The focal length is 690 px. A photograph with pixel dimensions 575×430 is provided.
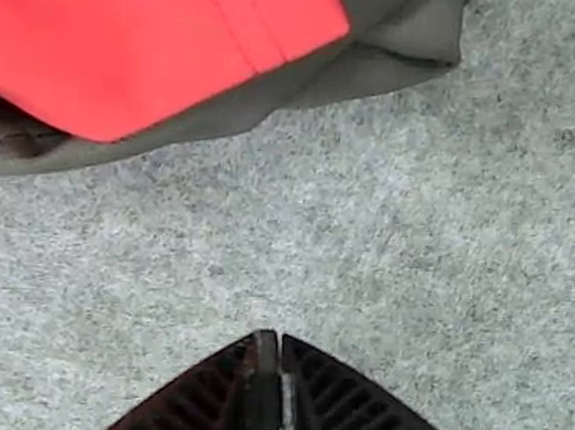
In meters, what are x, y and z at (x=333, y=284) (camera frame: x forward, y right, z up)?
(0.208, 0.014, -0.021)

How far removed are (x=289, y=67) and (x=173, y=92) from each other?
2.2 cm

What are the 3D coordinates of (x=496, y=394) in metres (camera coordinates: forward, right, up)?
(0.225, 0.069, -0.059)

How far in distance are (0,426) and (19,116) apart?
0.14m

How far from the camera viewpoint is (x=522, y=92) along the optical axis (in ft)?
0.60

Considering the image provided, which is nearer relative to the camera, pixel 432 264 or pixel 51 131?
pixel 51 131

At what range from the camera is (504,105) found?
0.19 metres

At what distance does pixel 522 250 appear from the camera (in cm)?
20.4

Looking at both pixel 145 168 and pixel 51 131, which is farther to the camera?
pixel 145 168

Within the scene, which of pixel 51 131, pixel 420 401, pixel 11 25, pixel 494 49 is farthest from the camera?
pixel 420 401

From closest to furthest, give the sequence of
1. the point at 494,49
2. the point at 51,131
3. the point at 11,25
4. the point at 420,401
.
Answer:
1. the point at 11,25
2. the point at 51,131
3. the point at 494,49
4. the point at 420,401

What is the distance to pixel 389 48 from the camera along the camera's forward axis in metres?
0.14

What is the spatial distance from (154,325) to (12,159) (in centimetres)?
9.1

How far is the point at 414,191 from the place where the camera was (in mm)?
196

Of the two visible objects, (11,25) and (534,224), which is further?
(534,224)

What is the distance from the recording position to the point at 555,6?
0.574 ft

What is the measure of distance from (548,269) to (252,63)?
130mm

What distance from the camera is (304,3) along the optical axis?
4.35 inches

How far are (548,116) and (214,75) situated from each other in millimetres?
108

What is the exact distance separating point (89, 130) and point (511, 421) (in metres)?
0.17

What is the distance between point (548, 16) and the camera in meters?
0.18

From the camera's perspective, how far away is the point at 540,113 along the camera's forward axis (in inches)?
7.35

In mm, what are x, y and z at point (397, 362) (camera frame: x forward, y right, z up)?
(220, 35, -47)
